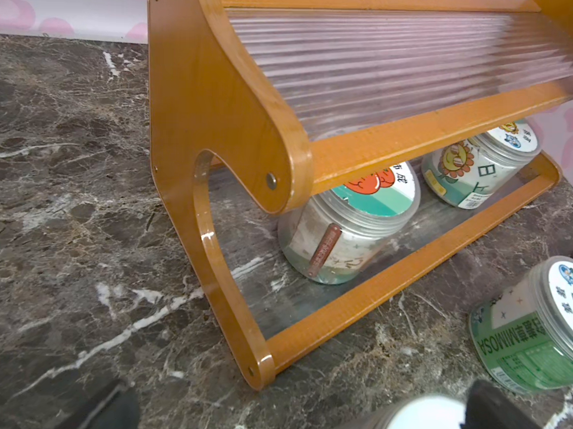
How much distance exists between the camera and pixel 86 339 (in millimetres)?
227

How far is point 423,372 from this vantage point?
279 mm

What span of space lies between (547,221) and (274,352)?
428mm

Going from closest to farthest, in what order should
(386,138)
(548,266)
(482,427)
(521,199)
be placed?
(482,427) → (386,138) → (548,266) → (521,199)

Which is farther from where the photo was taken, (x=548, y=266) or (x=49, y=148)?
(x=49, y=148)

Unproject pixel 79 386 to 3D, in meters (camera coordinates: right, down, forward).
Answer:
(-0.124, 0.097, 0.212)

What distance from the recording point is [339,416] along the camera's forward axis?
0.799ft

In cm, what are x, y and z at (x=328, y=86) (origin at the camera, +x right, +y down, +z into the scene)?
(2.3, -6.6, 18.4)

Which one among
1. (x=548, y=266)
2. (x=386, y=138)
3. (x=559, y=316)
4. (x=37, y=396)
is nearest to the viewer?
(x=386, y=138)

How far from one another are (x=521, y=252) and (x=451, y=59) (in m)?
0.260

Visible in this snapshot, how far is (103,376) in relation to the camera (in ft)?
0.716

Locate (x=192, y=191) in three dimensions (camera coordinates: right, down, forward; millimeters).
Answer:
(-60, -14, 219)

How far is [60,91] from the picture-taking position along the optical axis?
0.329 metres

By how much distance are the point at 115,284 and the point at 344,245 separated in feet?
0.541

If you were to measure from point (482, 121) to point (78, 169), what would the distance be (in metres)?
0.306

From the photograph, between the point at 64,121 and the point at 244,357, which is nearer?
the point at 244,357

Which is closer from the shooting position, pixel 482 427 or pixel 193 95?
pixel 482 427

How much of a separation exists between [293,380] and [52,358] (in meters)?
0.154

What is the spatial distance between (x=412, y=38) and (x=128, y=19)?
0.342 metres

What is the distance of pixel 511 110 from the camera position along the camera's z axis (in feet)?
0.742

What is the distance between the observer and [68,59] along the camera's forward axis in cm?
35.3

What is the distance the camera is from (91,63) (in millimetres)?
359

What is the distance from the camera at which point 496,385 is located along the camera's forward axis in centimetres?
29.2
